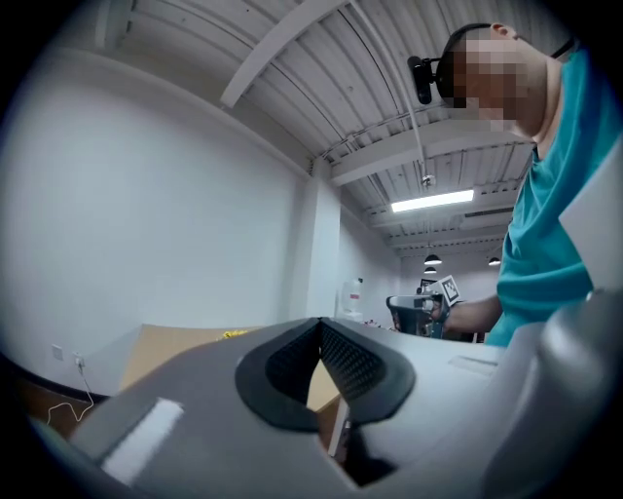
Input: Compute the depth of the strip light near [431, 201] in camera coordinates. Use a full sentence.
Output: From the lens, the strip light near [431, 201] is about 1.6 m away.
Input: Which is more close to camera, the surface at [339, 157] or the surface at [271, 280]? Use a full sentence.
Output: Checking the surface at [339, 157] against the surface at [271, 280], the one with less depth is the surface at [271, 280].
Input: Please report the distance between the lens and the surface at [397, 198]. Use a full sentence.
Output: The distance from the camera to the surface at [397, 198] is 2.6 m.
